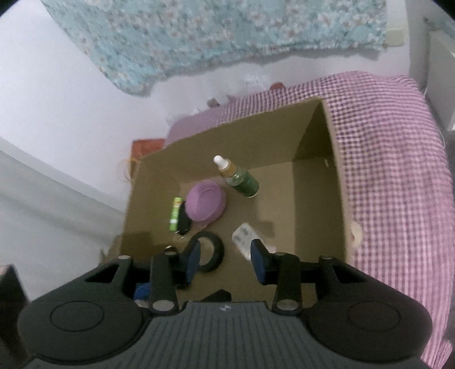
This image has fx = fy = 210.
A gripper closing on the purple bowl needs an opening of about 2.9 inches.
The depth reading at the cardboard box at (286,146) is 10.9 inches.
